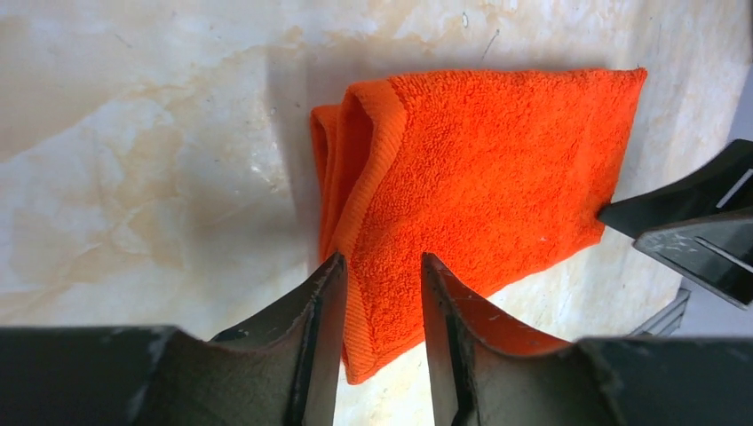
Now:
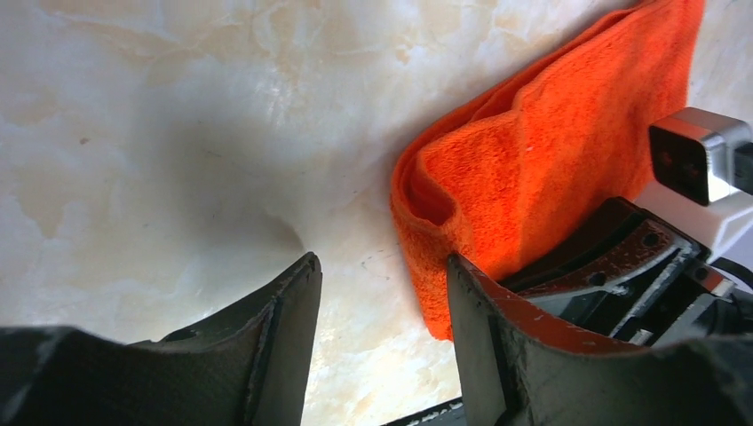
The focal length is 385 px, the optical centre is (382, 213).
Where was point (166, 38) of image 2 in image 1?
[26, 289]
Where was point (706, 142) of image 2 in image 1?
moved
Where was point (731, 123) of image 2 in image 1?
moved
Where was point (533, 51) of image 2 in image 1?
hidden
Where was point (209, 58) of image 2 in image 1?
[78, 285]
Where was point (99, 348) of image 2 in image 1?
on the gripper
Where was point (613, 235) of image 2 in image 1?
moved
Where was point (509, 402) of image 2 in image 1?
on the gripper
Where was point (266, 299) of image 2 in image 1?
on the gripper
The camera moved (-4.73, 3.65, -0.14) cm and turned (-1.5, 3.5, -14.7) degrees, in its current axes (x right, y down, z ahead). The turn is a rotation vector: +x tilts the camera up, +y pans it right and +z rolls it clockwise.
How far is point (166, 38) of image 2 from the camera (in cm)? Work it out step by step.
Match in image 1: (26, 289)
Lens distortion: small
Corrected for the turn = (26, 289) rotated by (1.5, -3.5, 14.7) degrees = (-26, 182)
Disparity in x = -26 − 166 = -192 px
Pixels from centre = -26 − 382 = -408 px
Depth = (focal length × move right − pixels from centre × move ahead) ÷ disparity = (385 × (-4.73) − (-408) × (-0.14)) ÷ (-192) = (-1821.05 − 57.12) ÷ (-192) = -1878.17 ÷ (-192) = 9.8 cm
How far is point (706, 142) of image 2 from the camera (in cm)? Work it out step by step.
Match in image 1: it moved, so can't triangulate
Depth ≈ 18.6 cm
